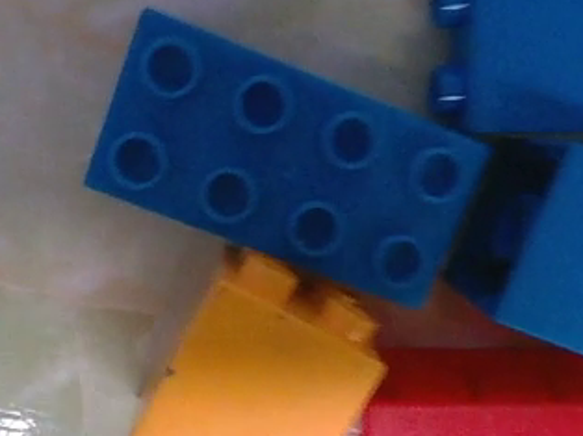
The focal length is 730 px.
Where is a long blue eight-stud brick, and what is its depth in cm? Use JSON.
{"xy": [225, 140], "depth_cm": 12.4}
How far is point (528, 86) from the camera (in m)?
0.13
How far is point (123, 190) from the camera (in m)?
0.12
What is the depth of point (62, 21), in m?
0.14
